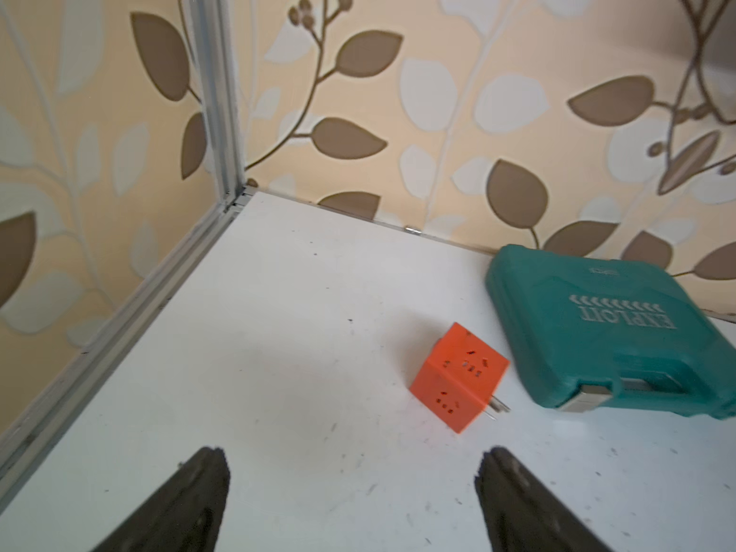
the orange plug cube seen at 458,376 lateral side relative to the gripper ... right
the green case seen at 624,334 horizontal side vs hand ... right
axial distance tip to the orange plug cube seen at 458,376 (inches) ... 5.7
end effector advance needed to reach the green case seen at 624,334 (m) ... 0.222
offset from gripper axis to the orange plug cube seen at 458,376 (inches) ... right by 3.5 / down by 4.0
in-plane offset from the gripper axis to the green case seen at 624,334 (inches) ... right by 11.6 / down by 4.5
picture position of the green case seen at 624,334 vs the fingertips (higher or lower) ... higher
